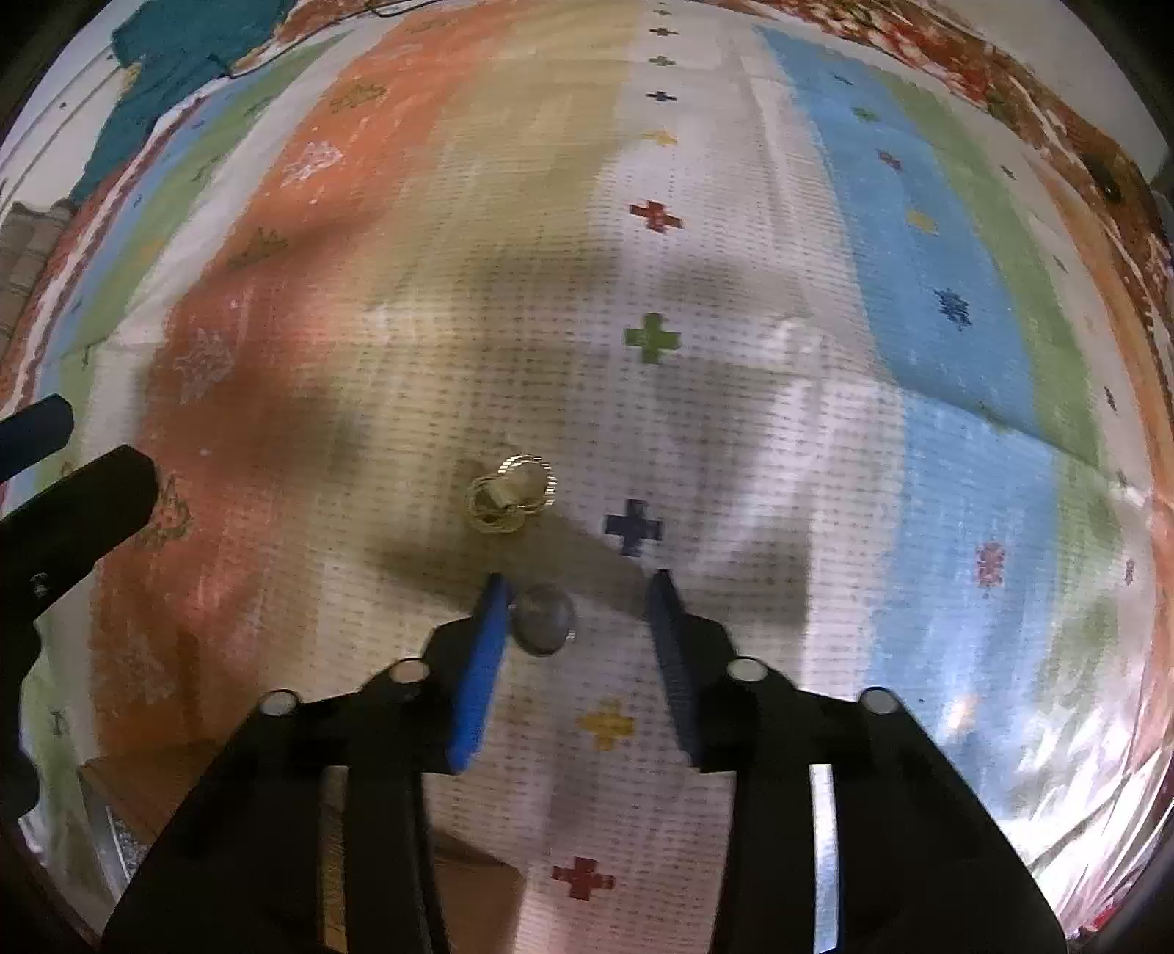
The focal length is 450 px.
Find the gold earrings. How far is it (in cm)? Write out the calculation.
Location: (511, 496)
Opposite edges: (472, 520), (551, 469)
Apparent span = sqrt((551 - 472)^2 + (520 - 469)^2) = 94 px
True span: about 2.7 cm
Distance from the camera = focal length * true span / apparent span = 450 * 2.7 / 94 = 12.9 cm
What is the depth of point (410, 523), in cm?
12.5
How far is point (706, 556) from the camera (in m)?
0.119
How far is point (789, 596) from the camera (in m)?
0.115
